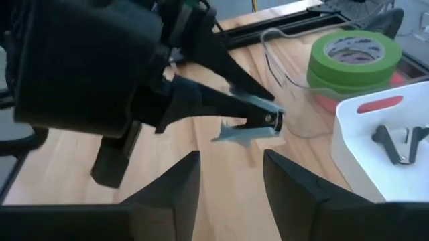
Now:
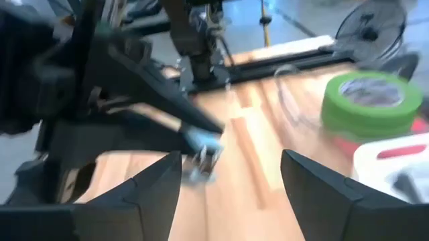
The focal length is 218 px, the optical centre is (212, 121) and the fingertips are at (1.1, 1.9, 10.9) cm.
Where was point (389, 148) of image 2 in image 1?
[368, 102]
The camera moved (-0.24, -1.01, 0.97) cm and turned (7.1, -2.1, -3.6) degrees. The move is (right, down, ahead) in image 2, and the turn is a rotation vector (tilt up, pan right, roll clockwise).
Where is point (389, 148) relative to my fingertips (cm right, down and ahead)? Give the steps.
In image 1: (368, 102)
Lens distortion: small
Corrected for the turn = (368, 102) rotated by (-7.1, 2.1, 3.6) degrees = (380, 139)
Disparity in x = 380 - 389 = -9 px, too small to triangulate
Estimated depth ≈ 25.2 cm
Right of the camera ≈ 20.7 cm
Down from the camera ≈ 3.2 cm
Offset = (right, down, depth) - fingertips = (20.7, 3.2, 25.2) - (1.1, 1.9, 10.9) = (19.6, 1.3, 14.3) cm
Between the fingers? no
